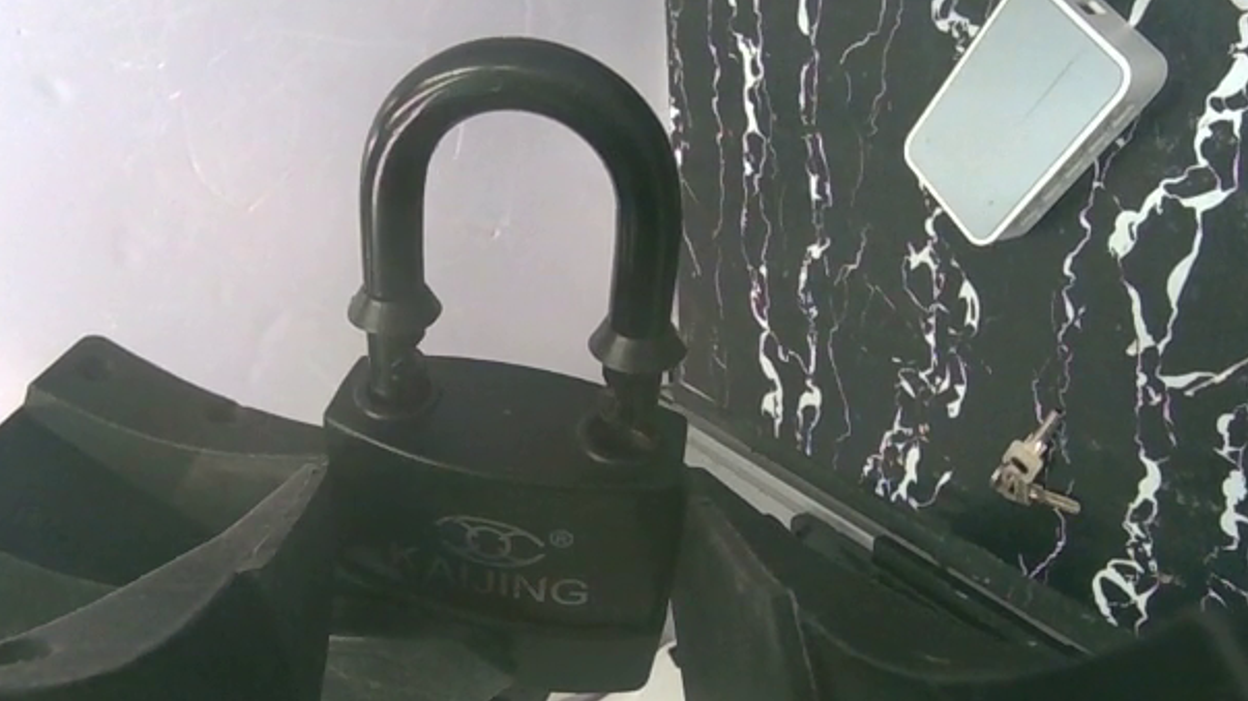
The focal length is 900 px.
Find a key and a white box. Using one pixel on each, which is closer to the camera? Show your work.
Key: at (1033, 472), depth ≈ 43.9 cm
White box: at (1033, 106), depth ≈ 37.6 cm
Comparison: 37.6 < 43.9
Closer: white box
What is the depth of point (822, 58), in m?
0.513
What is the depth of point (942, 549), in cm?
51.4
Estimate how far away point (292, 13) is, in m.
0.609
